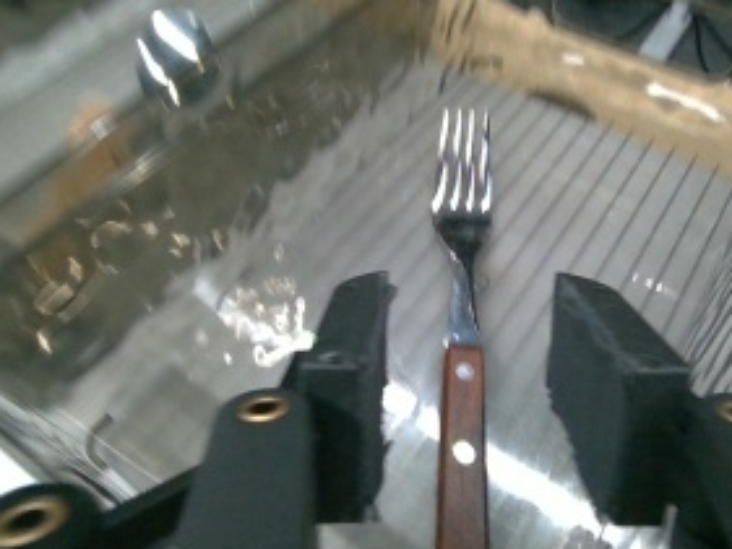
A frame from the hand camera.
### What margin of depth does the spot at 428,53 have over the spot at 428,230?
approx. 55 mm

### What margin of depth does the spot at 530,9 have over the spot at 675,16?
approx. 36 mm

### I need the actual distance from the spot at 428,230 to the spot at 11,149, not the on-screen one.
approx. 197 mm

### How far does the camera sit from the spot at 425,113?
approx. 267 mm

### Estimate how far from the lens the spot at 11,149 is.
approx. 272 mm

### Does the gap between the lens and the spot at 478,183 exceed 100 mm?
yes

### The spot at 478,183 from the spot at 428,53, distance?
approx. 85 mm

